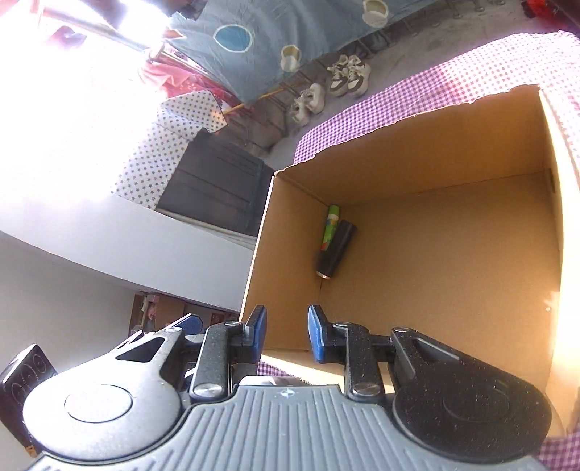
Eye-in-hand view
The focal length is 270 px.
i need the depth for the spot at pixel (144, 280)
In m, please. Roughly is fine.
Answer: 0.84 m.
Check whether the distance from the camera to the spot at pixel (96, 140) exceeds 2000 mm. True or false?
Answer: False.
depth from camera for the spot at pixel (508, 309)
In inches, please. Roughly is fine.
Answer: 7 in.
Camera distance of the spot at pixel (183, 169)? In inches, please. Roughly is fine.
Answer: 41 in.
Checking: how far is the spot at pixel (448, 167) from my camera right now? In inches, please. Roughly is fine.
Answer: 9 in.
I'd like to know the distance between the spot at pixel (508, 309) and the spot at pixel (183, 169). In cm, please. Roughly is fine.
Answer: 113 cm.
